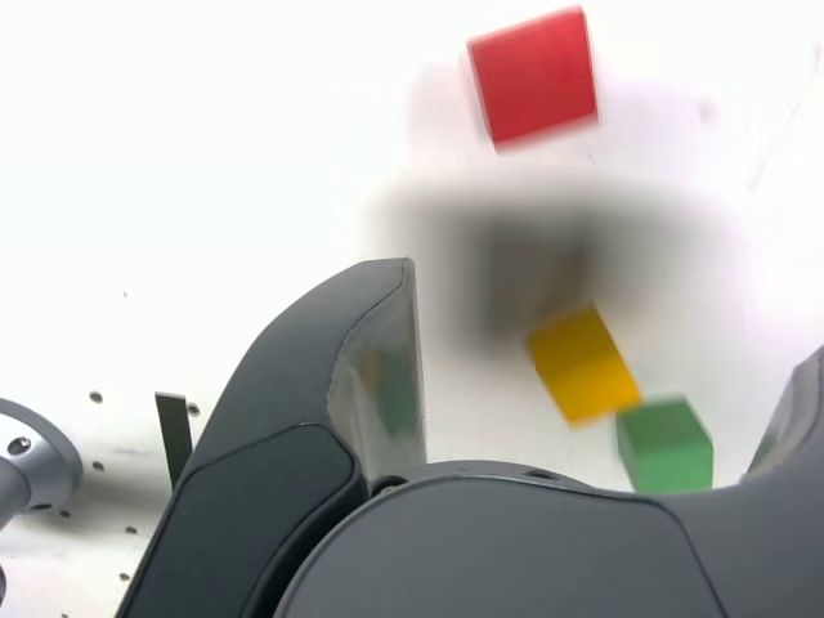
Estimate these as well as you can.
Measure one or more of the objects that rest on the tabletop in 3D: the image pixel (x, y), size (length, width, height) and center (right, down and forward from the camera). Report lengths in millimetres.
- yellow cube: [576, 357]; [40, 39, 39]; [90, 30, 268] mm

